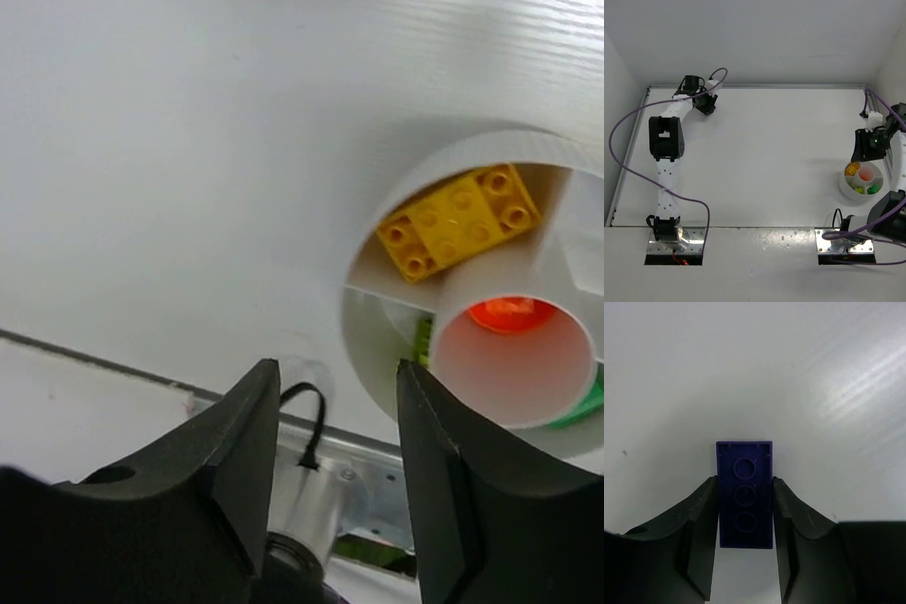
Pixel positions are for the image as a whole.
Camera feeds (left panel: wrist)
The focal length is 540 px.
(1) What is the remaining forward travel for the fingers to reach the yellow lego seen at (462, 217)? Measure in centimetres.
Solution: 9.2cm
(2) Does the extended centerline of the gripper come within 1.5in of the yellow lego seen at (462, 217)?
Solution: no
